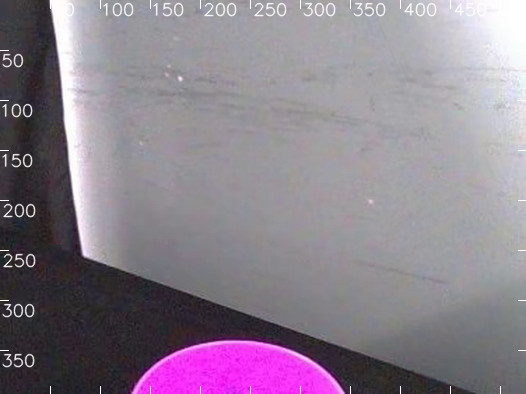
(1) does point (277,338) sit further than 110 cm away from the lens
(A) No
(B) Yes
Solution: (A)
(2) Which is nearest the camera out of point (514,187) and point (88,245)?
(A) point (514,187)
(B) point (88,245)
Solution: (A)
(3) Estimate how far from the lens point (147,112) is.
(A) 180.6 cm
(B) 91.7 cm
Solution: (B)
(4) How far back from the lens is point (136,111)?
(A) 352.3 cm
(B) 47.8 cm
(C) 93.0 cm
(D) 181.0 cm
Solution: (C)
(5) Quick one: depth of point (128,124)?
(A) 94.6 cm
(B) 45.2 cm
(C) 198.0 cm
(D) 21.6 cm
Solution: (A)
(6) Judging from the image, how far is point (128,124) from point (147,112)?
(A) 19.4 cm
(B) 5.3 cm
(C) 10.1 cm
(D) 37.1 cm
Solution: (B)
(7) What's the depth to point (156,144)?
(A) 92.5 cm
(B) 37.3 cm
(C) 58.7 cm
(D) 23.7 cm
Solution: (A)
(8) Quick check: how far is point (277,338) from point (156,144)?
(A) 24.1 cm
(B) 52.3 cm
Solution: (B)
